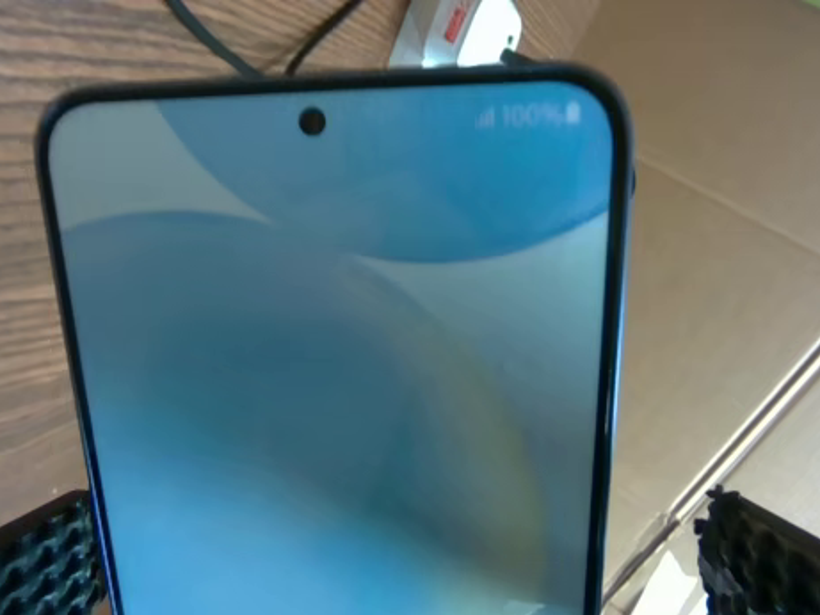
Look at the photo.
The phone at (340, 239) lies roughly 5.0 centimeters from the fingertips.
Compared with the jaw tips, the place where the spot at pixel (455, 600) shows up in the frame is lower.
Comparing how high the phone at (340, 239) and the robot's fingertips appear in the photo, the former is higher.
